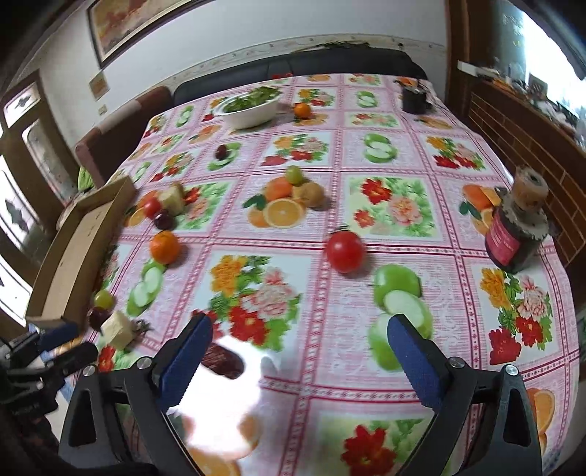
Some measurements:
If a detector's box for the dark red date landed squarely on the red tomato at column 344, row 250, is the box displaced to the left or right of where it belongs? -> right
From the camera's perspective, is 'to the left of the red tomato at column 344, row 250' a wrong description of where the dark red date is? -> no
